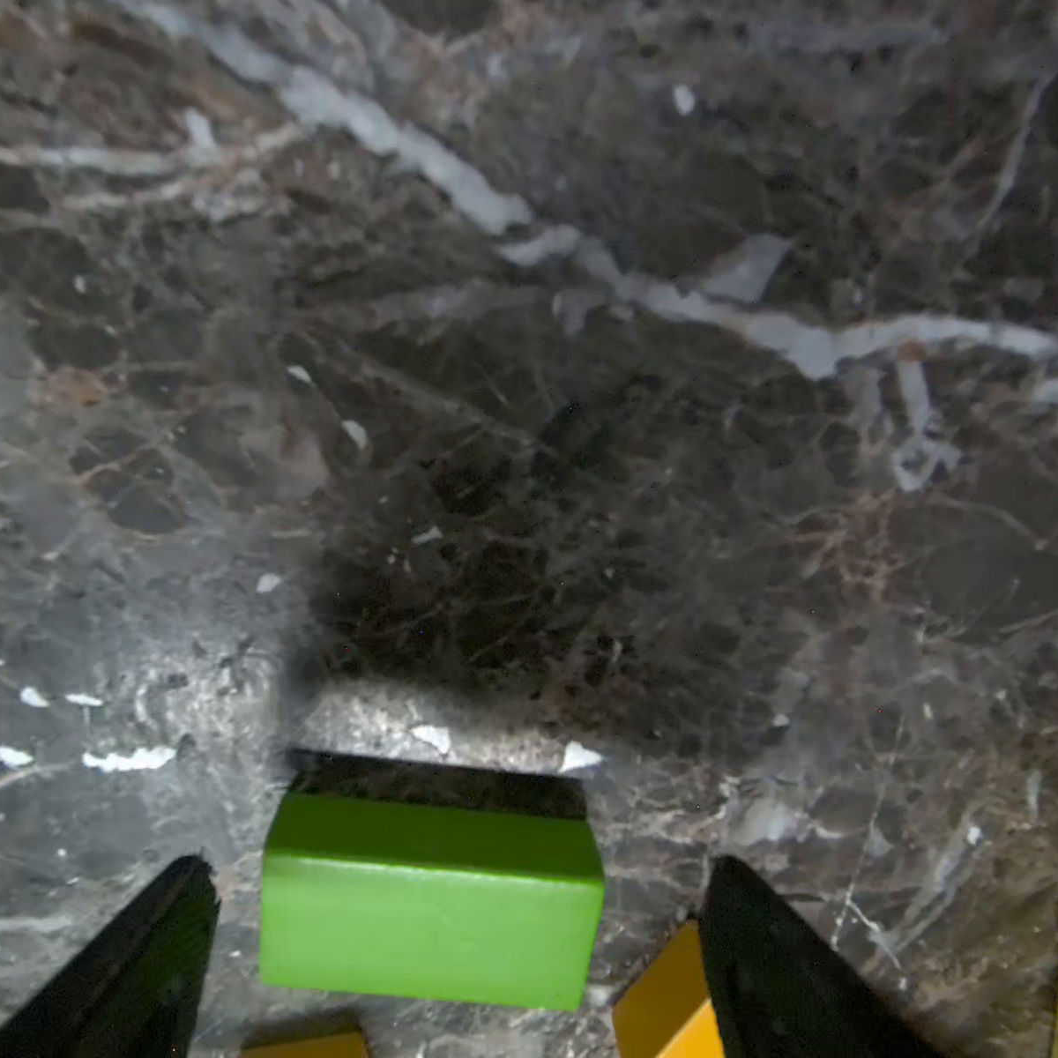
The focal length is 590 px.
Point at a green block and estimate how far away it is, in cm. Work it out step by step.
Pixel: (430, 902)
Edge pixels: (260, 887), (601, 917)
Apparent span = √((601 − 260)² + (917 − 887)²) = 342 px
Physical span ≈ 6.1 cm
Depth = focal length × physical span ÷ apparent span = 590 × 6.1 ÷ 342 = 10.5 cm
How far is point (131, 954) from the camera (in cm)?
7.1
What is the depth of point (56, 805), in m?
0.117
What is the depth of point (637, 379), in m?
0.096
